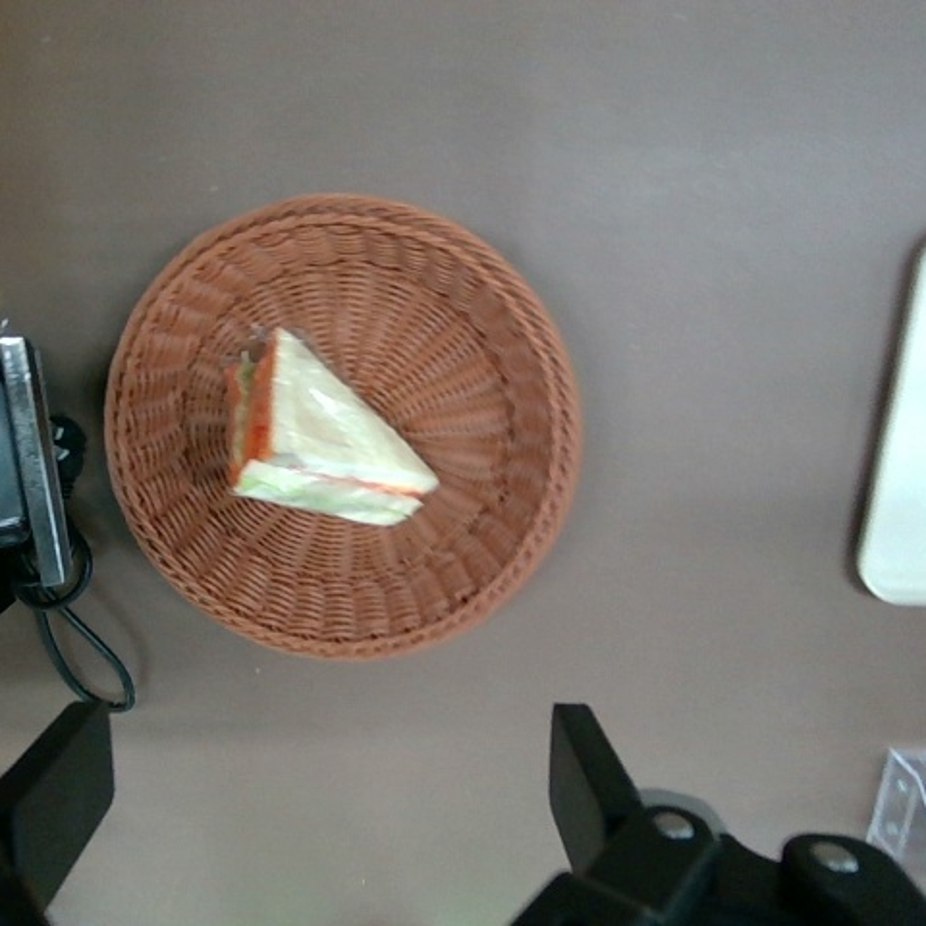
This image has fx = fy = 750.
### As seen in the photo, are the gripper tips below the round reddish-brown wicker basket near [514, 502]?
Yes.

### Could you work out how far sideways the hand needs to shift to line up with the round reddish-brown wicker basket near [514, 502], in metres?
Should be 0.093 m right.

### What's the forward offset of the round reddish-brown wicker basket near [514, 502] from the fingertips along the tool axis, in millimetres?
About 328 mm, forward only.

